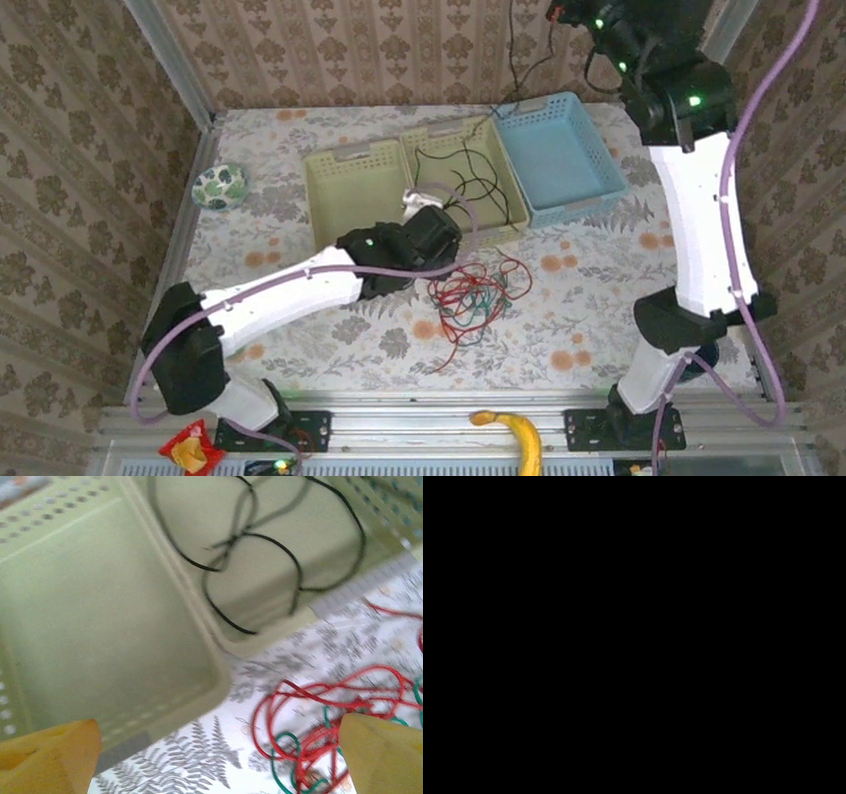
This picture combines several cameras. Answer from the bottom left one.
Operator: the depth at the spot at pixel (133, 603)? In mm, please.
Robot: 277
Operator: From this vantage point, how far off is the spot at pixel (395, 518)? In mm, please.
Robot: 236
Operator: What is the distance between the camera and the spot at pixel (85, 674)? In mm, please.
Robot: 262
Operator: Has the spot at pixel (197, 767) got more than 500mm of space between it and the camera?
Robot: no
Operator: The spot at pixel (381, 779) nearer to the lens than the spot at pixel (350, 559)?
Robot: yes
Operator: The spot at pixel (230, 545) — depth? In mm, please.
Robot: 280
